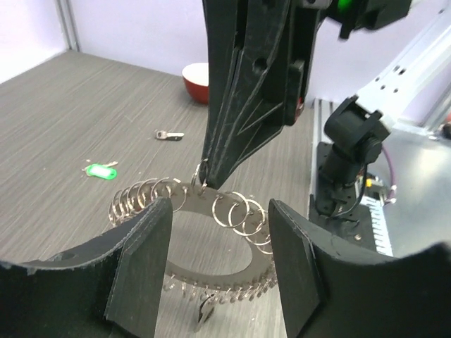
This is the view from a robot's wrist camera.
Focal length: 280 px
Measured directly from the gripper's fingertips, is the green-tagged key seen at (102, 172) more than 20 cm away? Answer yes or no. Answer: Yes
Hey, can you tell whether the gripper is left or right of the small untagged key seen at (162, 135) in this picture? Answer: right
